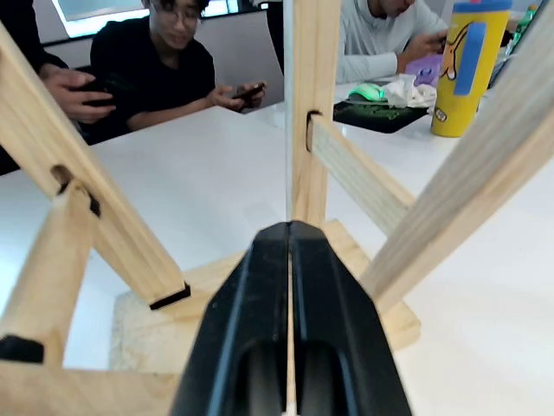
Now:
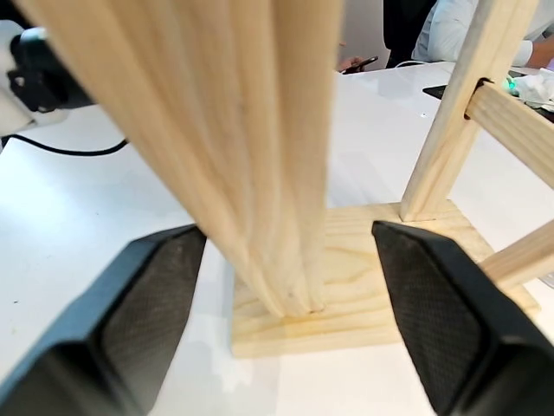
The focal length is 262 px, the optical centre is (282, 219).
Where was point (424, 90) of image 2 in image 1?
hidden
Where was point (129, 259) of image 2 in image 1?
on the gripper
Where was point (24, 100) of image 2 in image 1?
out of view
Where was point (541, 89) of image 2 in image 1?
[401, 93]
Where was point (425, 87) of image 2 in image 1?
hidden
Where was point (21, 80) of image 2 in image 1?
out of view
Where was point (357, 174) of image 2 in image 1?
[254, 202]
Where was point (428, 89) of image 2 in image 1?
hidden
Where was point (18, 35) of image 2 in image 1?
out of view
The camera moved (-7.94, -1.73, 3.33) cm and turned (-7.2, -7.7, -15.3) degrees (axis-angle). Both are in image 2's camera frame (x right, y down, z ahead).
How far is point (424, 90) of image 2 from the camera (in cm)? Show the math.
Match in image 1: hidden, so can't triangulate
Estimated depth ≈ 61.4 cm
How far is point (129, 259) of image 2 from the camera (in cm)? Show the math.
Match in image 1: it moves with the camera, so can't triangulate
Estimated depth ≈ 6.5 cm
